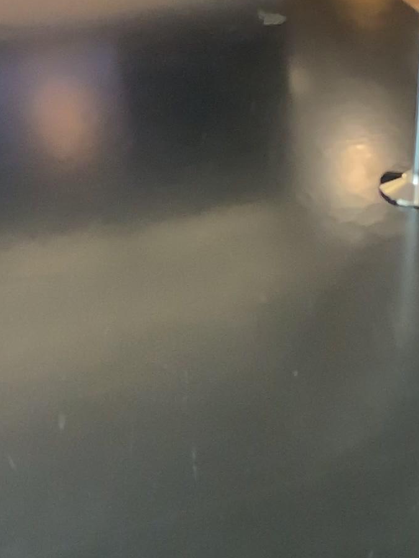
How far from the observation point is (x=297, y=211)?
4251 millimetres

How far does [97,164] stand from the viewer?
183 inches

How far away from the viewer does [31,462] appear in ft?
10.4

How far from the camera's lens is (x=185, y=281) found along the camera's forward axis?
3.90 meters

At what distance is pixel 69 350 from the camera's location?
3.59m

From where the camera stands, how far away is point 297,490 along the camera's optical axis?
9.97 feet

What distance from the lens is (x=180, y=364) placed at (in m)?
3.51

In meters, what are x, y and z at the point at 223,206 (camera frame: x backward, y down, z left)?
(-4.31, -0.32, -0.06)

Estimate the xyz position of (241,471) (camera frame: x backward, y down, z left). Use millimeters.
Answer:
(-3106, 590, -100)

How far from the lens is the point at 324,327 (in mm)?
3630

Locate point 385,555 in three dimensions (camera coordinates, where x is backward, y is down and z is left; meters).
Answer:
(-2.83, 0.77, -0.50)

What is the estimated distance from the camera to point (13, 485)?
10.2 feet
